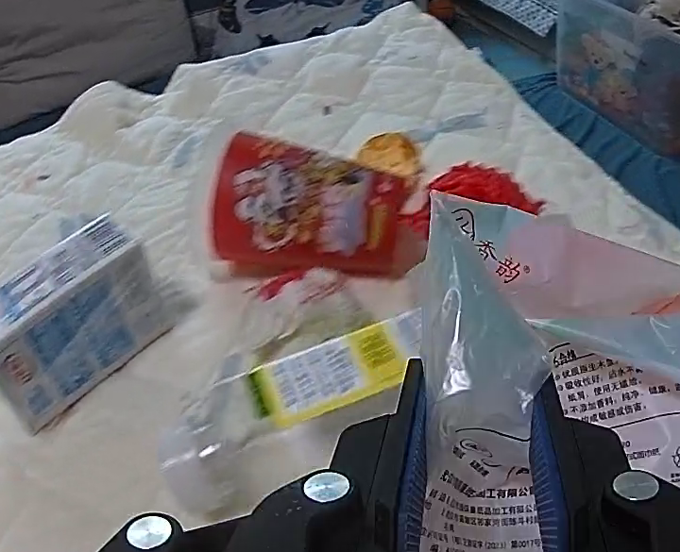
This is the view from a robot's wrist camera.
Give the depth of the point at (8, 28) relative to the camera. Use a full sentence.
The point at (8, 28) lies at roughly 124.6 centimetres from the camera.
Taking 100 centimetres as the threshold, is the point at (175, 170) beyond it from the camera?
no
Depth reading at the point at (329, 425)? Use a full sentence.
The camera is separated from the point at (329, 425) by 21.9 centimetres.
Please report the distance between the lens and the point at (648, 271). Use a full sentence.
From the lens, the point at (648, 271) is about 13.3 centimetres away.
